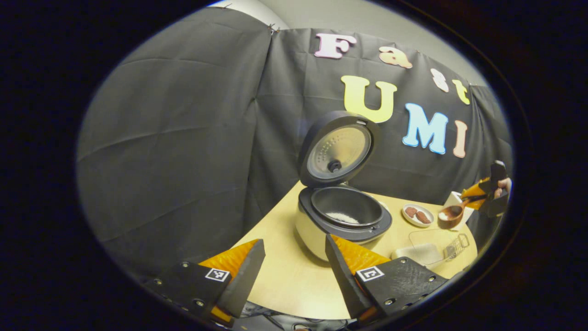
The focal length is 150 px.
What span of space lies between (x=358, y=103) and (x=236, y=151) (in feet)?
2.58

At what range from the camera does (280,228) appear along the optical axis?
0.47 m

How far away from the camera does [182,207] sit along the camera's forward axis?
53.9 cm

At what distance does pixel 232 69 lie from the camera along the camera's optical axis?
1.996ft

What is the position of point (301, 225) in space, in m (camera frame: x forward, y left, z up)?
(0.386, -0.019, -0.182)

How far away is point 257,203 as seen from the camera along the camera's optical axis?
1.08m

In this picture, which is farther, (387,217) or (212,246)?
(212,246)

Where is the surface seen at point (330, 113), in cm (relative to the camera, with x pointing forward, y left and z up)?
(31.6, -8.6, 14.8)

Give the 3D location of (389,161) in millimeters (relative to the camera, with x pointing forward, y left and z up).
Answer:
(752, -576, 51)

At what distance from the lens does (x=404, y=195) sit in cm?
76.0

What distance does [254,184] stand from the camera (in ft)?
3.41

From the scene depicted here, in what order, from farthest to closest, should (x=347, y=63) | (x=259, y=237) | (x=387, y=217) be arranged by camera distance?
(x=347, y=63) → (x=259, y=237) → (x=387, y=217)

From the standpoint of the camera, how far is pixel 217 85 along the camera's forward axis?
0.57 meters

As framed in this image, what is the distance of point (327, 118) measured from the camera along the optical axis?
0.31 metres

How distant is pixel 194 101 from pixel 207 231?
0.80 metres

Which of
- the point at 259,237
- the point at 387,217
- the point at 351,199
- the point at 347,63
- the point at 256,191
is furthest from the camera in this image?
the point at 256,191

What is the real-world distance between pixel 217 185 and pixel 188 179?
0.19 metres

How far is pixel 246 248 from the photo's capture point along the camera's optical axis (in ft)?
0.36

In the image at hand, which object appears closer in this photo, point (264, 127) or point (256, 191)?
point (264, 127)

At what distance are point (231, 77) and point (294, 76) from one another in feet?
1.32

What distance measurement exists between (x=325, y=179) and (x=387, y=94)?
747 millimetres

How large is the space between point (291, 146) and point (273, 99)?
383 millimetres

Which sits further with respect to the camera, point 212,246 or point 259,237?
point 212,246
